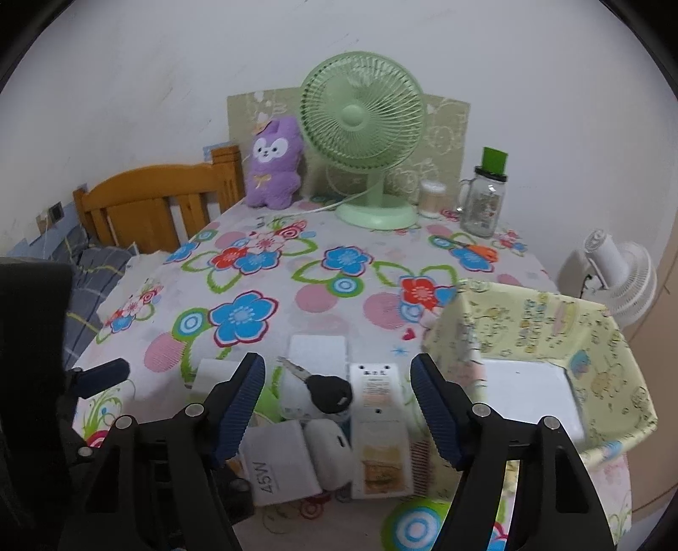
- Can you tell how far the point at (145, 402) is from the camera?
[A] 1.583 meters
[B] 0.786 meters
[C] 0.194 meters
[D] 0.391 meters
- [C] 0.194 meters
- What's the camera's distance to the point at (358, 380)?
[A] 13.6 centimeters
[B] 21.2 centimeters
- [B] 21.2 centimeters
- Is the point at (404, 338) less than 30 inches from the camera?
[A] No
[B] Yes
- [B] Yes
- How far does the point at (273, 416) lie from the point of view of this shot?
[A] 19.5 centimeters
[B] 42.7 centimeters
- [A] 19.5 centimeters
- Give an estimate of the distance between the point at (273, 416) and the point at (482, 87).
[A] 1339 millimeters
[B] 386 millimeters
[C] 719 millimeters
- [C] 719 millimeters
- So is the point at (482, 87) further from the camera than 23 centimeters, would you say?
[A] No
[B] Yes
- [B] Yes
